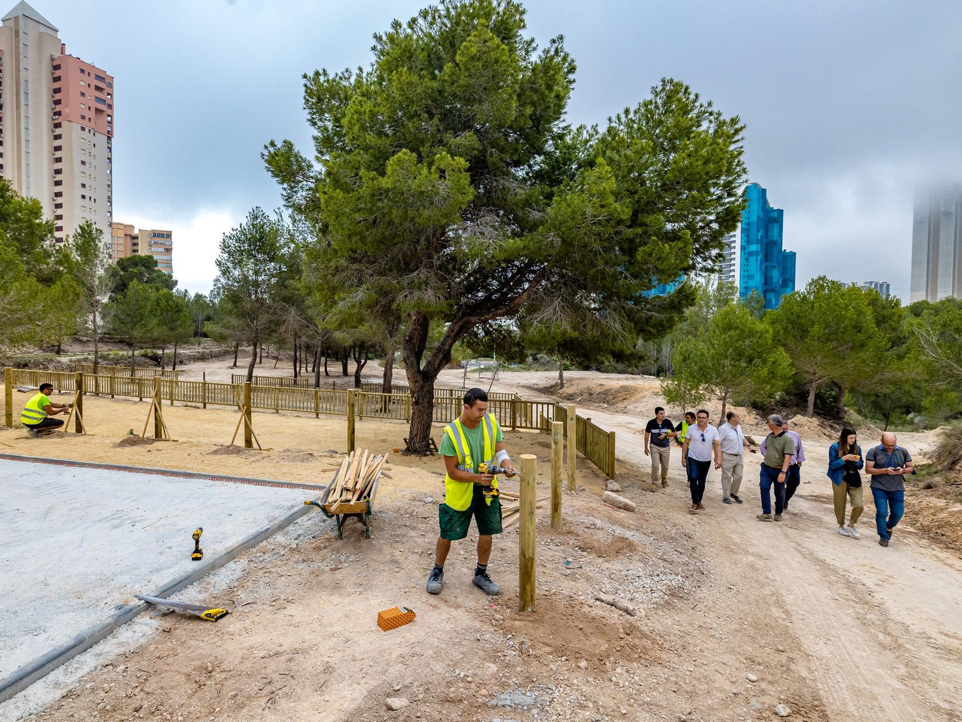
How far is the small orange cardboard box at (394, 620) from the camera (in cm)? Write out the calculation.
Opposite edges: (377, 625), (415, 612)
Physical size ≈ 29.9 cm
Size in pixels = √((415 - 377)² + (625 - 612)²) = 40 px
Focal length ≈ 520 px
Depth = focal length × physical size / size in pixels = 520 × 29.9 / 40 = 388.7 cm
